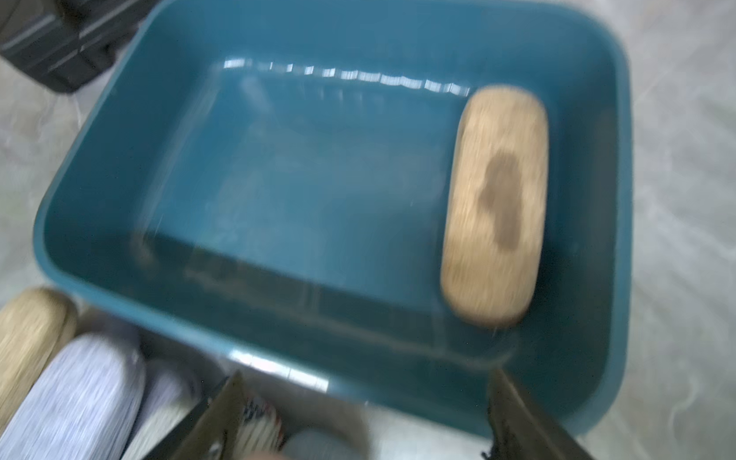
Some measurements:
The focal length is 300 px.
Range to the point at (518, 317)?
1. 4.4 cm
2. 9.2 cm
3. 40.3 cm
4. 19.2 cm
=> 4.
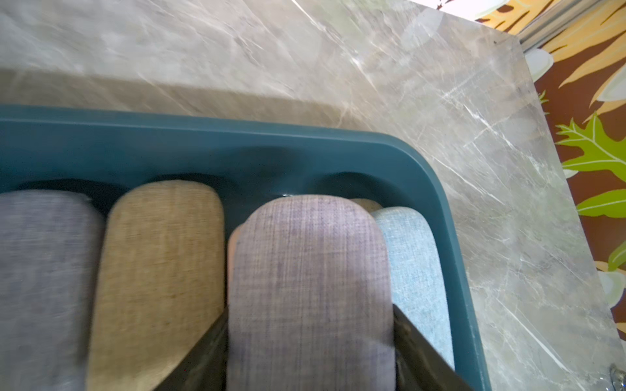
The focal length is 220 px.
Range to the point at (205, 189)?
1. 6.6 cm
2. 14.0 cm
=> 2.
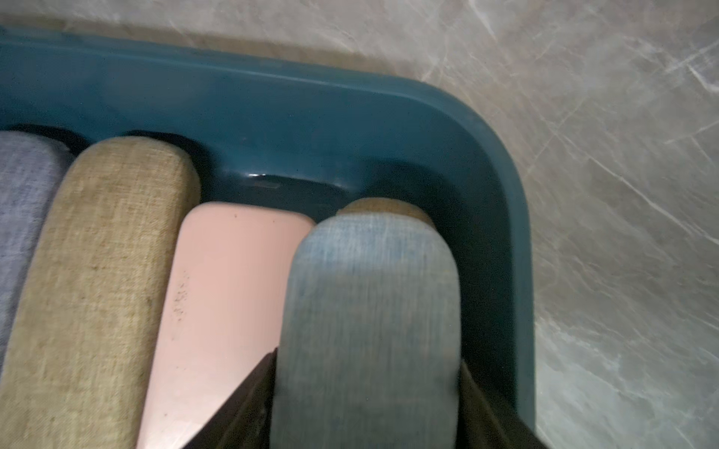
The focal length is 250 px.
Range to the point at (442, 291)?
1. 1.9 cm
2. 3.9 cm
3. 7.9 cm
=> 3.
